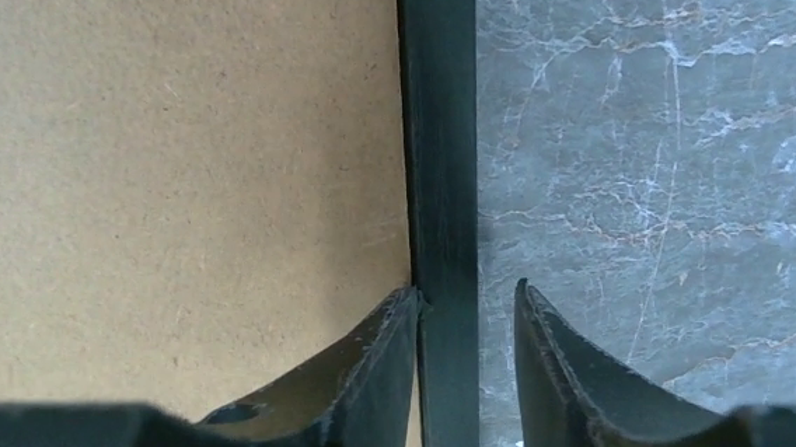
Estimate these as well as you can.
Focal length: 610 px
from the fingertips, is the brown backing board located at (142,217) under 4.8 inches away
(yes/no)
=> yes
